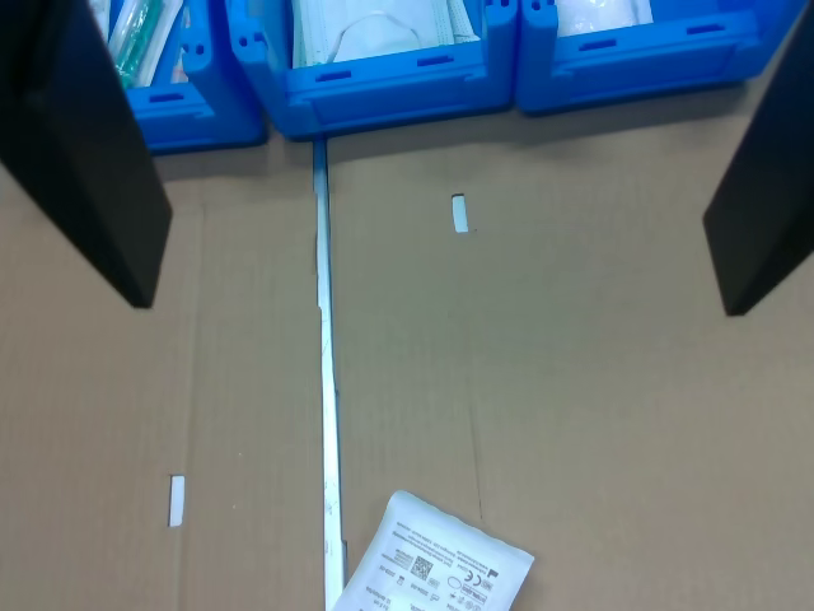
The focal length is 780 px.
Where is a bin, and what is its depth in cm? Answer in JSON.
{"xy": [700, 43], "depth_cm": 44.0}
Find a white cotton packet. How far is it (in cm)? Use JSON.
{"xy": [425, 563], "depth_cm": 37.2}
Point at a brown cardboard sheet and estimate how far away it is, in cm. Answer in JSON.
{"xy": [550, 378], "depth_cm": 43.0}
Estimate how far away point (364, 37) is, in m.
0.505
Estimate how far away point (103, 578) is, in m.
0.413
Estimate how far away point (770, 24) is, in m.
0.427
